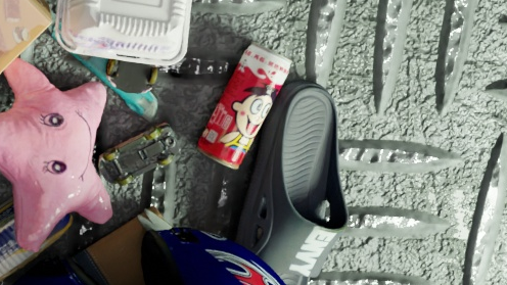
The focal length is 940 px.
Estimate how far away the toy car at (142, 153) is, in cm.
102.2
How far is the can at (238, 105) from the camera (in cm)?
102.4
